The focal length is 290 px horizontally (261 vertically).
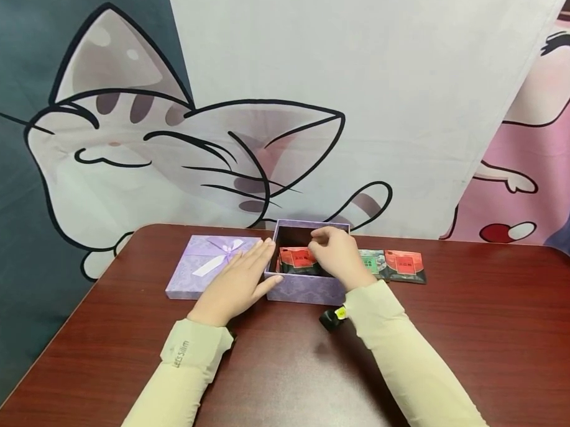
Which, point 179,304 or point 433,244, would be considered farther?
point 433,244

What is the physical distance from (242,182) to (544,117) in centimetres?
54.1

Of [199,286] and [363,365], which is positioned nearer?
[363,365]

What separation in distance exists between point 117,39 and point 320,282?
50.5cm

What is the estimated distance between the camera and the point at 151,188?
632 millimetres

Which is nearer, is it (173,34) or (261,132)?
(173,34)

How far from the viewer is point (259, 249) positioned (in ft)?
1.674

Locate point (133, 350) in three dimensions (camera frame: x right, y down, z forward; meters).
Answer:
(-0.239, 0.242, 0.481)

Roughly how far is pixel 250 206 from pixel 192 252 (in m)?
0.158

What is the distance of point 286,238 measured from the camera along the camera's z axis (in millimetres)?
603

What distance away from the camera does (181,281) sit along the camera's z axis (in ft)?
1.798

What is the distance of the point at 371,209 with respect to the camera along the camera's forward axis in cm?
60.4

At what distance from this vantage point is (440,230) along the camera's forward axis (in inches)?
24.97

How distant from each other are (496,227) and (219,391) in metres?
0.648

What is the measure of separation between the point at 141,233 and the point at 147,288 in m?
0.179

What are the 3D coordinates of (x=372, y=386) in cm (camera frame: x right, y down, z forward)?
(13.2, 28.8, 42.2)

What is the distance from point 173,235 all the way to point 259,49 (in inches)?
19.43

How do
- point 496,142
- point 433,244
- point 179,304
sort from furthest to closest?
point 433,244 → point 179,304 → point 496,142

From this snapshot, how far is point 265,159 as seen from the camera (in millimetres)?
552

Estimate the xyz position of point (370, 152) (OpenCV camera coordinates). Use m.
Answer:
(0.155, -0.123, 0.513)

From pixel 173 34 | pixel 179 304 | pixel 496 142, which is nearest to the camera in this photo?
pixel 173 34

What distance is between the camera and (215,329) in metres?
0.394

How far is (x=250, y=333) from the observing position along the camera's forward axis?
0.498m
